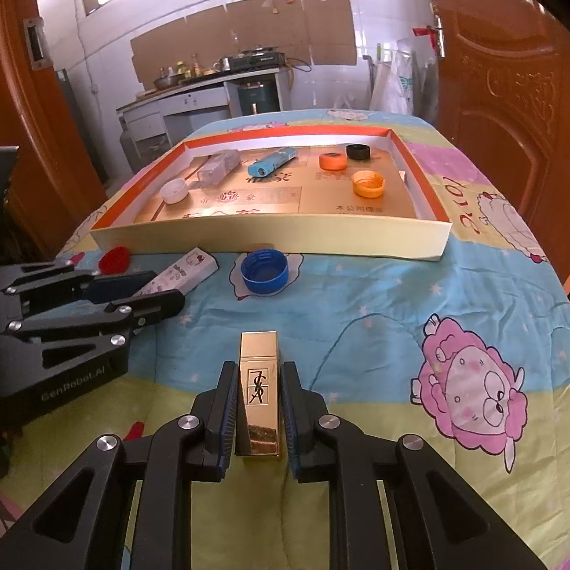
- the blue cap est. width: 3.0 cm.
- camera-to-gold lipstick case distance: 9.6 cm.
- the blue cap depth: 17.5 cm.
- depth reading for the cartoon-print cloth: 11.8 cm.
